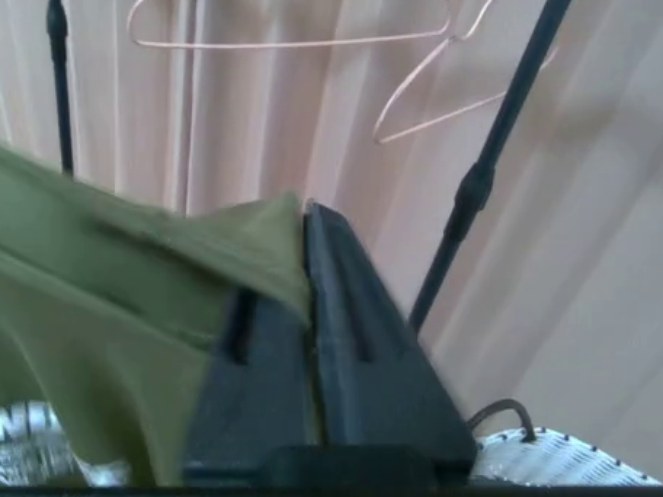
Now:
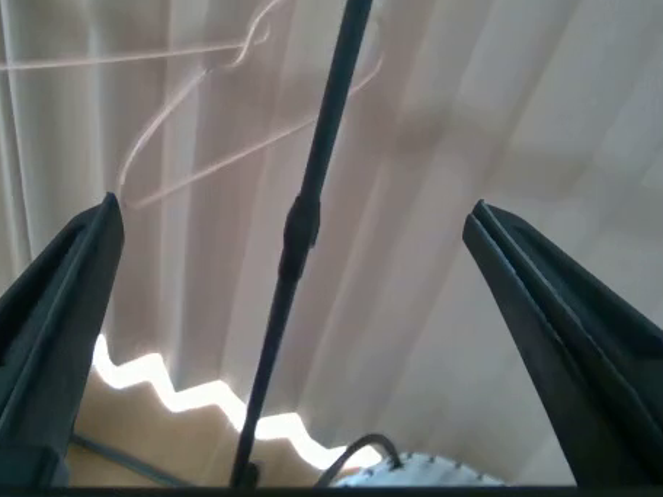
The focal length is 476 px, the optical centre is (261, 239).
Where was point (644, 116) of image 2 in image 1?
out of view
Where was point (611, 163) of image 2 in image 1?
out of view
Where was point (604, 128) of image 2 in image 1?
out of view
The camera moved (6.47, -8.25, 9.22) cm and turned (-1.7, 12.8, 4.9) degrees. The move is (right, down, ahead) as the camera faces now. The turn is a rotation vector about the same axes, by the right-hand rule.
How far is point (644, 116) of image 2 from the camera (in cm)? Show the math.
Same point in image 1: out of view, so can't triangulate
Estimated depth ≈ 65.8 cm
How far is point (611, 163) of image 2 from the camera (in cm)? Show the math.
Same point in image 1: out of view, so can't triangulate
Estimated depth ≈ 70.2 cm
